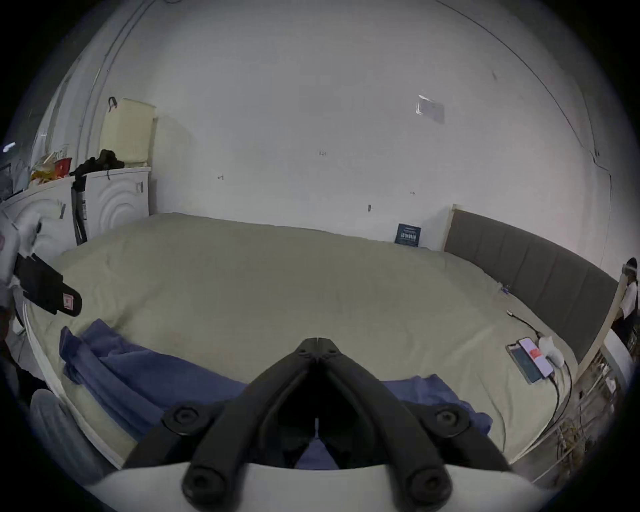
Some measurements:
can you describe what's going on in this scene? a black gripper is pointed at a bed with a pale greenish sheet and a crumpled blue cloth near the front edge. there's a grey padded headboard on the right, with a phone and some cables lying near it. behind the bed is a plain whitish wall, with white cabinets over on the left.
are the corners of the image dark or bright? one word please dark
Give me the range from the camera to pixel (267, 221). 1154 mm
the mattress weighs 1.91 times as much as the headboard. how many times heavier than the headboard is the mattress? the mattress weighs 1.91 times as much as the headboard.
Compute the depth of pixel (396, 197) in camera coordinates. 1100 mm
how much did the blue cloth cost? i can't tell what it cost from a photo.
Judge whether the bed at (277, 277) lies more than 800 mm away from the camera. no
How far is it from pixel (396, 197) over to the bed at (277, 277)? 951 mm
